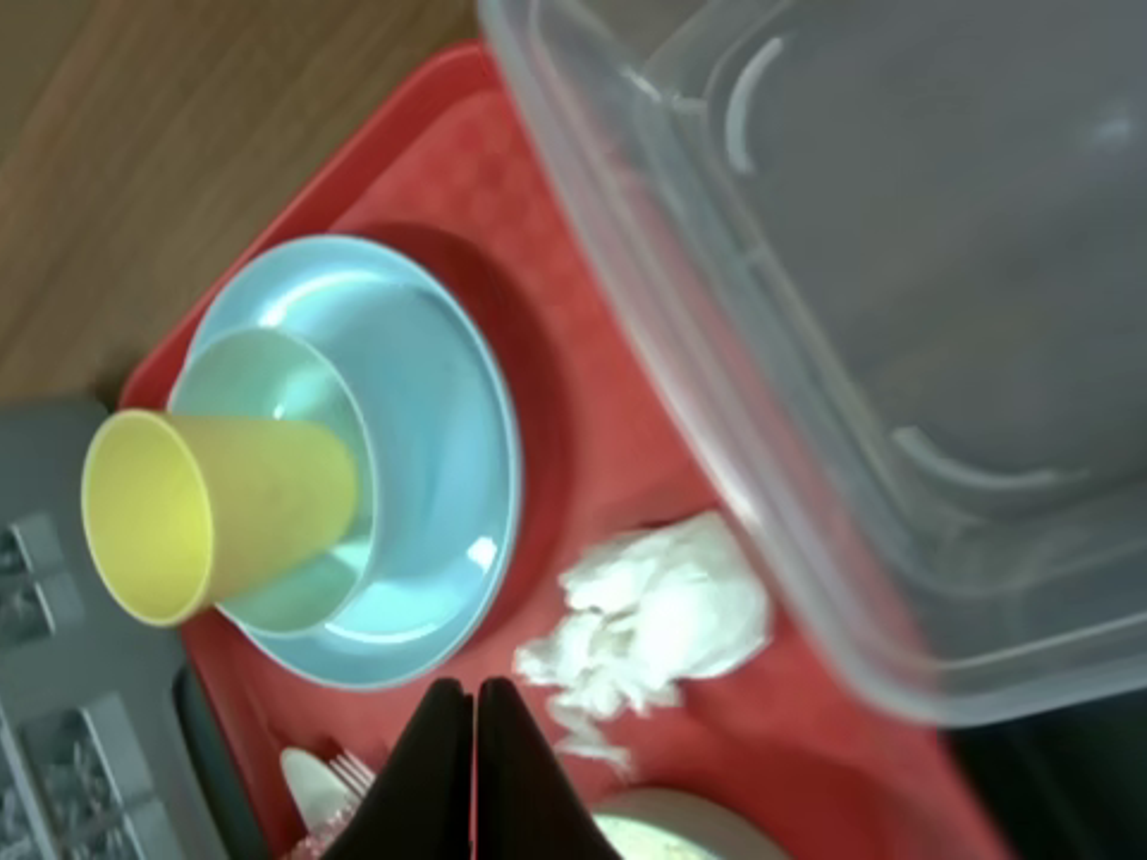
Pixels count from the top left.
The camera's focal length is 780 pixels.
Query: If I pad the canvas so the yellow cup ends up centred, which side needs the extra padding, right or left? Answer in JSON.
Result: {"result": "left"}
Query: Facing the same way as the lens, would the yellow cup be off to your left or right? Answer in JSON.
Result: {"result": "left"}
